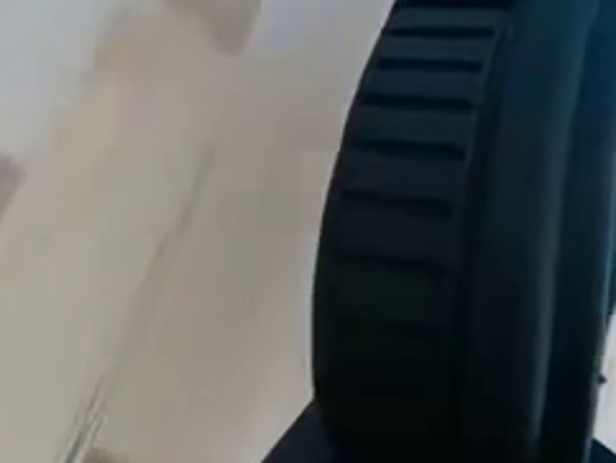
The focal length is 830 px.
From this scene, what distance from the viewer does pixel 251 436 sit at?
0.237m

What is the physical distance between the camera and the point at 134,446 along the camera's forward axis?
0.215 meters

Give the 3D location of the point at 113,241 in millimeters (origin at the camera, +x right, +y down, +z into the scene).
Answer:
(-52, 3, 226)

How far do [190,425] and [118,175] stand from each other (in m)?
0.072

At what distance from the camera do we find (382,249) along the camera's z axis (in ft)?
0.259

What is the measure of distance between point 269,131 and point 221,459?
10.4 cm

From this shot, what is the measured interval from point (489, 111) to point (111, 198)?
0.546ft

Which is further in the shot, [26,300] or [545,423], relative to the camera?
[26,300]

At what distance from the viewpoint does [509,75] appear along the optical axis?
0.078 meters

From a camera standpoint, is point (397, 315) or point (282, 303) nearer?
point (397, 315)

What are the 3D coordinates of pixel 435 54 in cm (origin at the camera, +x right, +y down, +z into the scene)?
(1.3, -1.7, 8.2)

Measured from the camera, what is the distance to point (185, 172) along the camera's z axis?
0.806 ft

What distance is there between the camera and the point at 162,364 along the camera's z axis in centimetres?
22.6

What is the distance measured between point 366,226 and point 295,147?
0.197m

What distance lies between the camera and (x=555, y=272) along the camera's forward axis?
7.3 centimetres

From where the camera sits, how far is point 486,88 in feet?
0.258

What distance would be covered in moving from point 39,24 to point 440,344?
0.614 ft

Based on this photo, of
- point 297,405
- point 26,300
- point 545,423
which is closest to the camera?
point 545,423

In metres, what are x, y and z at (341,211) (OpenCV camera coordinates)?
(0.003, -0.002, 0.082)

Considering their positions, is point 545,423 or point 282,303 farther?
point 282,303

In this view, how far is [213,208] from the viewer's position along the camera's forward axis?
0.816 feet

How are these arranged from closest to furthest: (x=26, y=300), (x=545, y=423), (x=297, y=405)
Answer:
(x=545, y=423)
(x=26, y=300)
(x=297, y=405)
